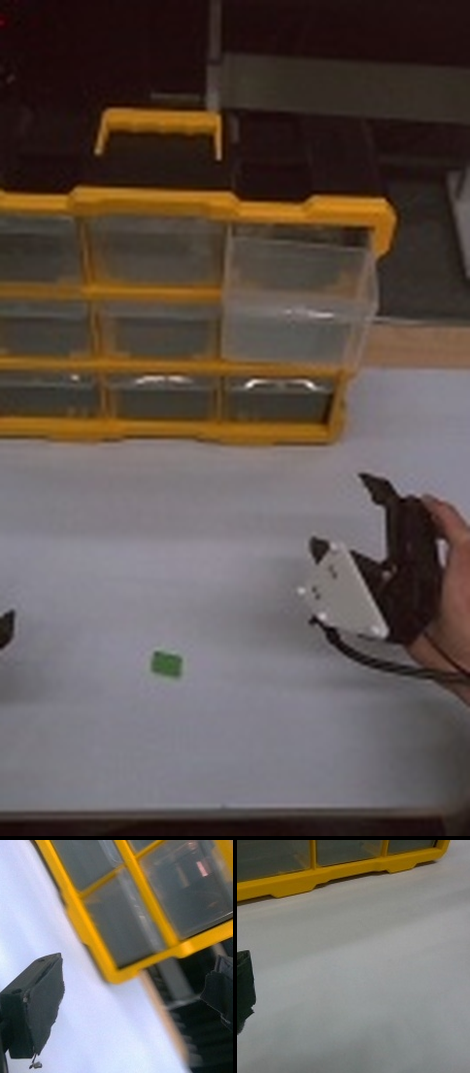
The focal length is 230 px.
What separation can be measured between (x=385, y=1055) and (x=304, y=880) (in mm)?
238

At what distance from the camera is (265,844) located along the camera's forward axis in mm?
262

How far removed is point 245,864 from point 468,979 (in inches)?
10.87

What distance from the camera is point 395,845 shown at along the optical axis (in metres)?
0.36

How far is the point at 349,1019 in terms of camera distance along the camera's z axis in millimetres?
178

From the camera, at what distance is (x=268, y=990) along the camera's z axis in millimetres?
191

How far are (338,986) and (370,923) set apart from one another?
103 millimetres

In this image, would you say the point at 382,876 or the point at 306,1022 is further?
the point at 382,876

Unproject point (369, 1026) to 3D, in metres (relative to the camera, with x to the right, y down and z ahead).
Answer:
(0.012, 0.053, 0.176)

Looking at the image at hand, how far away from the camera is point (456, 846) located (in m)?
0.51

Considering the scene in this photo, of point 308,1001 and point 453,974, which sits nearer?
point 308,1001

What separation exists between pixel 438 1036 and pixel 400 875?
282 millimetres

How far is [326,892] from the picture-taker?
1.049 feet

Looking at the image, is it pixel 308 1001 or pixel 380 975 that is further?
pixel 380 975

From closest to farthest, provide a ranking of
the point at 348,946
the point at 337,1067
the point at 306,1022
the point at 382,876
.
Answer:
the point at 337,1067 < the point at 306,1022 < the point at 348,946 < the point at 382,876

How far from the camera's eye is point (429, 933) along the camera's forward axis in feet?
0.88

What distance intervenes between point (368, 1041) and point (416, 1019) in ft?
0.14

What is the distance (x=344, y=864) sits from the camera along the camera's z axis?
331 millimetres

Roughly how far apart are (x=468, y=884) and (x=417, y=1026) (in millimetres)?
288

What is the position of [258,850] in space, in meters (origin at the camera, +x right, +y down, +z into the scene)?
(-0.112, -0.125, 0.262)

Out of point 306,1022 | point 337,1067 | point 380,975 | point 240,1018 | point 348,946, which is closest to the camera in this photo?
point 240,1018

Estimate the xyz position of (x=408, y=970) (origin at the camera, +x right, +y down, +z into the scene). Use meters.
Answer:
(0.053, 0.014, 0.222)

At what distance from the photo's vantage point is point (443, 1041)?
0.17 metres
